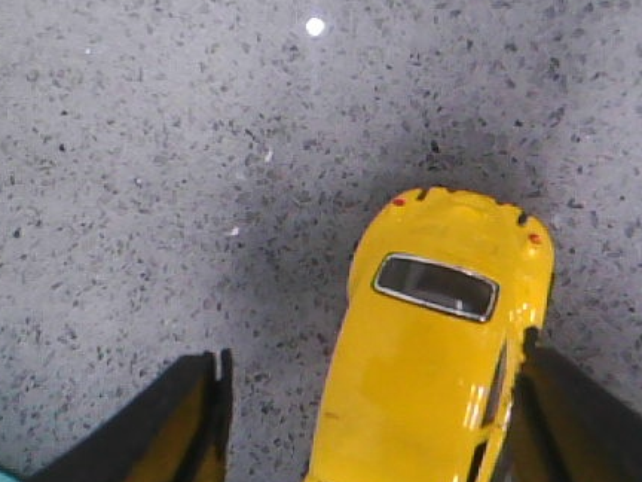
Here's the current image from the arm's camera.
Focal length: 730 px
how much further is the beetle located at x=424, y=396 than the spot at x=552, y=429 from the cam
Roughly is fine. 5 cm
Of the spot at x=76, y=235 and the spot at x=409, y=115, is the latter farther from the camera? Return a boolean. false
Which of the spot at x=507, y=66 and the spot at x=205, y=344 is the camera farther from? the spot at x=205, y=344
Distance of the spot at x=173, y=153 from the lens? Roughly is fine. 22 cm
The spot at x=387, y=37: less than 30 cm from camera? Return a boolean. true
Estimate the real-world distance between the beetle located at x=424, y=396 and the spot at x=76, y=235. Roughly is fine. 13 cm
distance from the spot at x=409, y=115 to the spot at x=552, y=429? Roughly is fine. 11 cm
